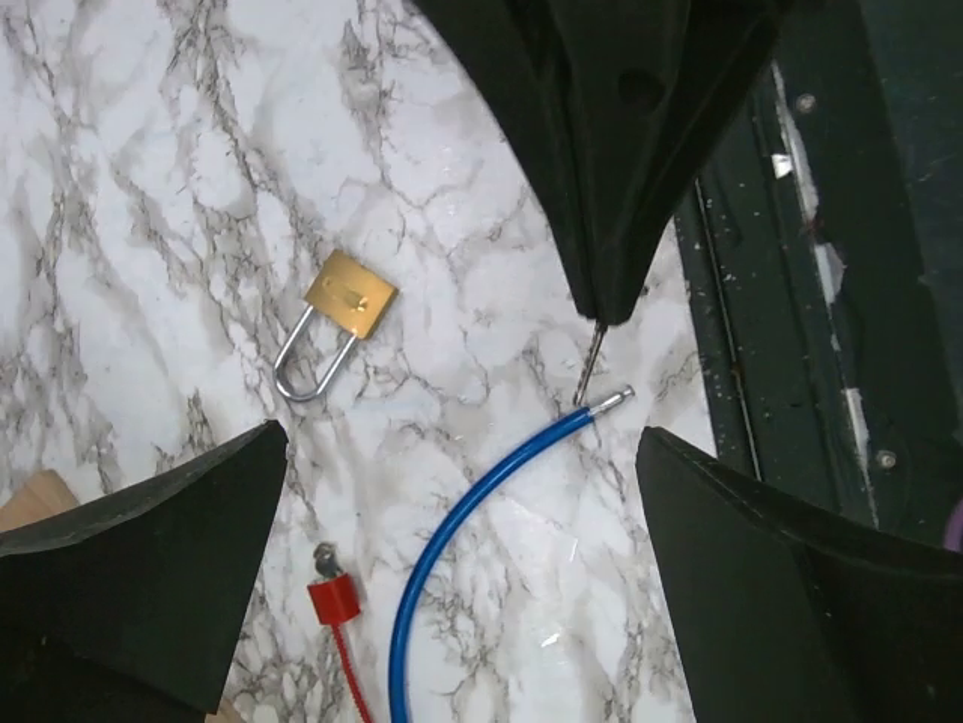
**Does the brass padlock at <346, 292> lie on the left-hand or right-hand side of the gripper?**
In this image, the brass padlock at <346, 292> sits on the gripper's left.

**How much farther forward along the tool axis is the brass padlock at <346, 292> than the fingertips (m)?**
Along where the gripper points, the separation between its tips and the brass padlock at <346, 292> is 0.23 m.

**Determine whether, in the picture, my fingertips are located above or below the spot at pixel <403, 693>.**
The fingertips appear above the spot at pixel <403, 693> in the picture.

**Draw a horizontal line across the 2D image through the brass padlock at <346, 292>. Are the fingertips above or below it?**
In the 2D image, the fingertips are below the brass padlock at <346, 292>.

